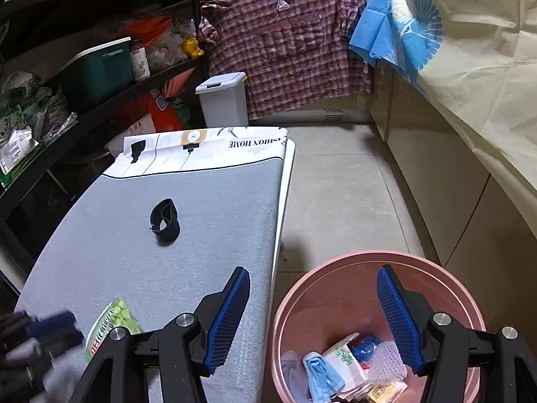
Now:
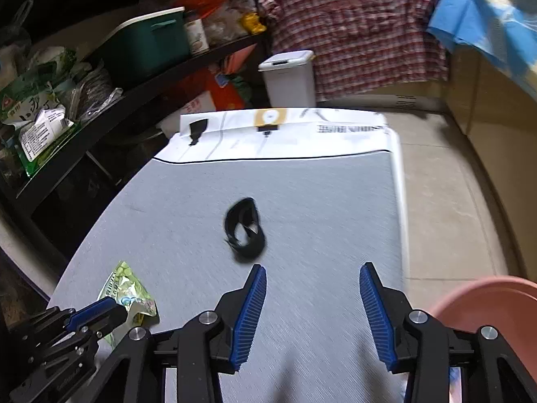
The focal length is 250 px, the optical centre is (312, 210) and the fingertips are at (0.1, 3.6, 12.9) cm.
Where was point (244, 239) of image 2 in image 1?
[163, 226]
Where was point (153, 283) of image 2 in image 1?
[100, 267]
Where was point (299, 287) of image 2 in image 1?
[199, 258]
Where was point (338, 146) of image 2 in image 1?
[242, 157]
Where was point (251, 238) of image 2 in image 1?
[167, 225]
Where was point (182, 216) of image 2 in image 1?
[122, 218]
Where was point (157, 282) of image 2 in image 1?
[103, 265]
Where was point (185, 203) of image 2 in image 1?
[125, 208]
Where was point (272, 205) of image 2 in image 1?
[186, 204]
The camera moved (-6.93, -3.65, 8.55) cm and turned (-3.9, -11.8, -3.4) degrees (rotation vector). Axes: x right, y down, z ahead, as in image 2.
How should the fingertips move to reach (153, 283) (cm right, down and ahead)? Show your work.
Match in image 1: (100, 267)
Lens distortion: large, but it mostly cancels out here
With the camera's turn undone = (100, 267) rotated by (3.9, 11.8, 3.4) degrees = (176, 234)
Shift in y = 234 - 283 = -49 px
Pixels from centre = 234 - 210 = 24 px
Depth = (focal length × move down - pixels from centre × move ahead) / shift = (250 × (-3.65) - 24 × 8.55) / (-49) = (-912.5 - 205.2) / (-49) = -1117.7 / (-49) = 22.8 cm
Right of the camera ≈ -17.6 cm
Down from the camera ≈ 8.2 cm
Offset = (right, down, depth) - fingertips = (-17.6, 8.2, 22.8) - (0.1, 3.6, 12.9) = (-17.7, 4.6, 9.9) cm
Would the fingertips close on that exact spot? no
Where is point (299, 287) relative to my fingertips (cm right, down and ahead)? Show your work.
Match in image 1: (199, 258)
Lens distortion: large, but it mostly cancels out here
With the camera's turn undone = (199, 258) rotated by (3.9, 11.8, 3.4) degrees = (255, 233)
Shift in y = 233 - 287 = -54 px
Pixels from centre = 233 - 210 = 23 px
Depth = (focal length × move down - pixels from centre × move ahead) / shift = (250 × (-3.65) - 23 × 8.55) / (-54) = (-912.5 - 196.65) / (-54) = -1109.15 / (-54) = 20.5 cm
Right of the camera ≈ -1.1 cm
Down from the camera ≈ 6.6 cm
Offset = (right, down, depth) - fingertips = (-1.1, 6.6, 20.5) - (0.1, 3.6, 12.9) = (-1.2, 3.0, 7.6) cm
Would the fingertips close on that exact spot? no
